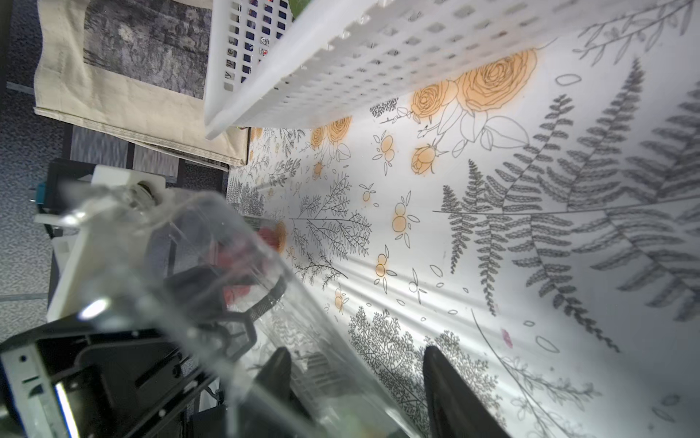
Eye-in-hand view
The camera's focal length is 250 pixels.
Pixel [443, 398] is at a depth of 6.7 cm.
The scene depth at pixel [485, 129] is 13.5 cm.
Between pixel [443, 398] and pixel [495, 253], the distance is 8.2 cm.
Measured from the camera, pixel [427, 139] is 16.4 cm away.
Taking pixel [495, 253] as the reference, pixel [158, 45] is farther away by 29.3 cm.
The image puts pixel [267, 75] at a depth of 10.2 cm.
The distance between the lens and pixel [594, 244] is 9.8 cm.
